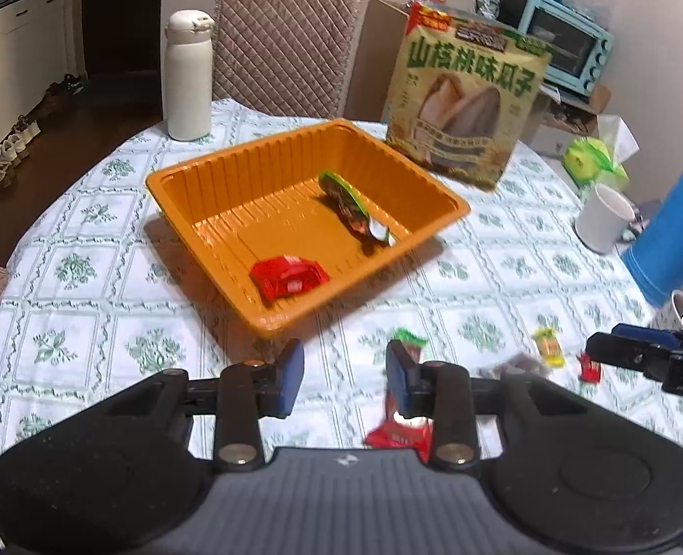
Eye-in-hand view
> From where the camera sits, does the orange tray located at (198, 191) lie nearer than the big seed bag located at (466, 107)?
Yes.
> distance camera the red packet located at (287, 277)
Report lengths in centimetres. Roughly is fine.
32 cm.
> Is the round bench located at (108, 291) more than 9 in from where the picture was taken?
Yes.
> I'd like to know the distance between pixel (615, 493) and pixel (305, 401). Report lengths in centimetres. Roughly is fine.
26 cm.
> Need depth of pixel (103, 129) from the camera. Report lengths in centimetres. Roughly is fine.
176 cm.
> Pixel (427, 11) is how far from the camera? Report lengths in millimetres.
364 mm.
